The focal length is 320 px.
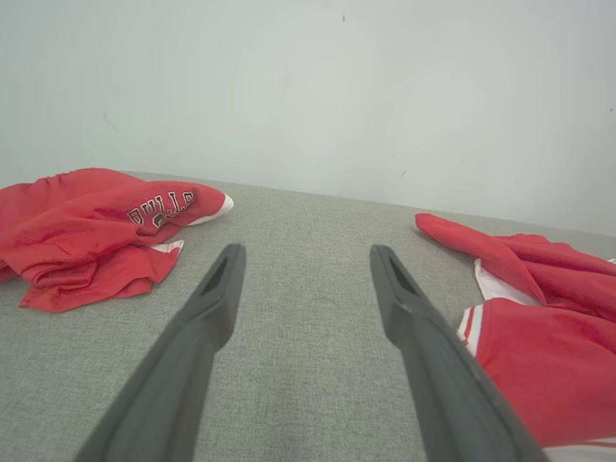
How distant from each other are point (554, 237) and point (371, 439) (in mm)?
461

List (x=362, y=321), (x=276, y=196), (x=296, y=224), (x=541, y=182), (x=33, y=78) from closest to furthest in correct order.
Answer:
(x=362, y=321), (x=296, y=224), (x=276, y=196), (x=33, y=78), (x=541, y=182)

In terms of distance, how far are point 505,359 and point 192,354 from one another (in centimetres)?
22.0

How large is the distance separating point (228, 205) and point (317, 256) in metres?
0.10

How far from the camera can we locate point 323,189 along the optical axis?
0.66m

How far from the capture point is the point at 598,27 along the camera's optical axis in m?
0.54

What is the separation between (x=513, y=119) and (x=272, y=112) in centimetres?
46.6

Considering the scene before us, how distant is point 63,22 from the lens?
47.7 centimetres

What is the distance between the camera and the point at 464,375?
6.6 cm

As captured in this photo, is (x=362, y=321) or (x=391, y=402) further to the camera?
(x=362, y=321)

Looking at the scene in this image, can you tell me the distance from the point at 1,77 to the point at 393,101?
2.335ft

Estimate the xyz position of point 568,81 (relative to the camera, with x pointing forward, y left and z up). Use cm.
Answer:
(58.4, -49.1, 28.1)

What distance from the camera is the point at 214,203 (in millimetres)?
306

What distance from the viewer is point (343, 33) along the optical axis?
0.52m

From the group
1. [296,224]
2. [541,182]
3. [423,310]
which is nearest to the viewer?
[423,310]

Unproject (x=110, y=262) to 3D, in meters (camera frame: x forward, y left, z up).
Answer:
(0.242, 0.157, -0.025)

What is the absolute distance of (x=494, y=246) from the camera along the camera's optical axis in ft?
1.05

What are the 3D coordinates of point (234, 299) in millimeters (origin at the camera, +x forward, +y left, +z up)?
(91, 21, -20)

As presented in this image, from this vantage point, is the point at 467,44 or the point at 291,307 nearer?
the point at 291,307

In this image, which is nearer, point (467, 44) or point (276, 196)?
point (276, 196)

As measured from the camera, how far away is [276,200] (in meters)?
0.42

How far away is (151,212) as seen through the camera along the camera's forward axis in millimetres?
270

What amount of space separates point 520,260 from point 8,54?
823mm
